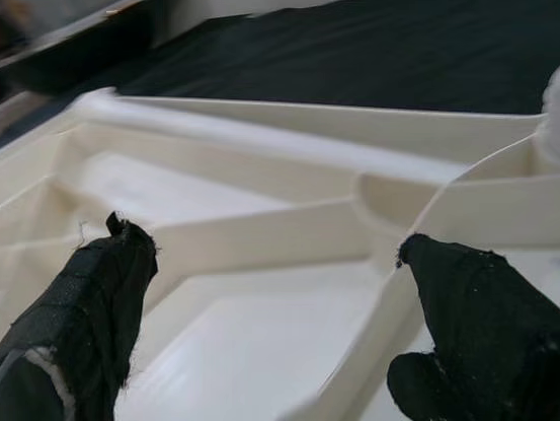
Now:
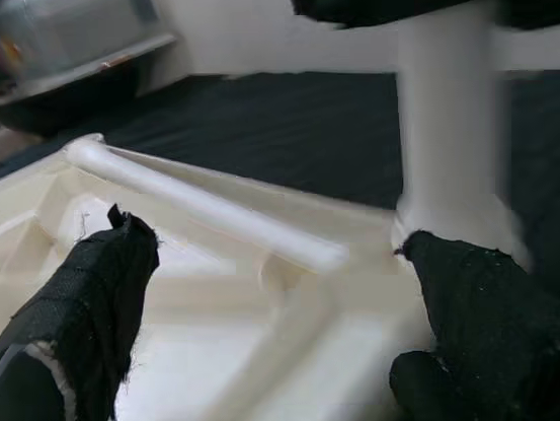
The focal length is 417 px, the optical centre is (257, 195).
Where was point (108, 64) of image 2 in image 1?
[116, 11]
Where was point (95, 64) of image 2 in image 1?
[102, 12]
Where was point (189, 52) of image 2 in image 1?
out of view
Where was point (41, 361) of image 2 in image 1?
on the gripper
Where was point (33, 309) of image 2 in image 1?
on the gripper
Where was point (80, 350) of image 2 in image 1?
on the gripper
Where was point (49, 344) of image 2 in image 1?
on the gripper
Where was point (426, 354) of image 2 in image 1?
on the gripper
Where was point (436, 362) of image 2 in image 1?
on the gripper
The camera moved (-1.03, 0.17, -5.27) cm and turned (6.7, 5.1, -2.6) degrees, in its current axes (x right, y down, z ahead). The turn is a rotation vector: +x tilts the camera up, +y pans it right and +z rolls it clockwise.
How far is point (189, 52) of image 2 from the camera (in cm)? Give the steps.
In image 1: out of view, so can't triangulate
Depth by eye: about 80.8 cm
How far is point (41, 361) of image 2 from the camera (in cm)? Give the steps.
In image 1: it moves with the camera, so can't triangulate
Depth by eye: about 5.6 cm
